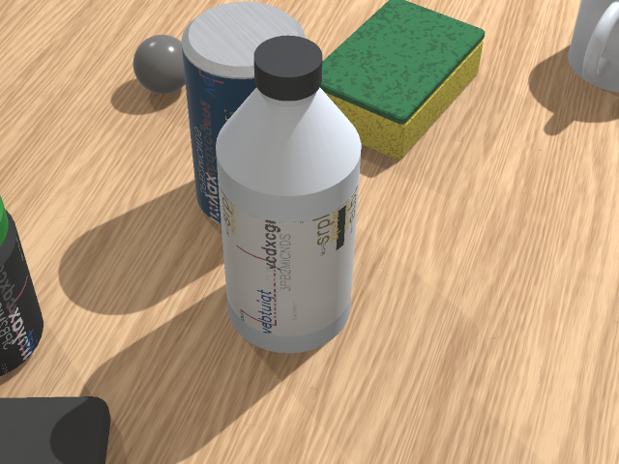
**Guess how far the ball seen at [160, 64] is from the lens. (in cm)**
About 65.2 cm

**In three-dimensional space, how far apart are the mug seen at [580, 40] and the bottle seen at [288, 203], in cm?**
About 33.1 cm

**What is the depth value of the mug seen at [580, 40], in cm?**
About 68.7 cm

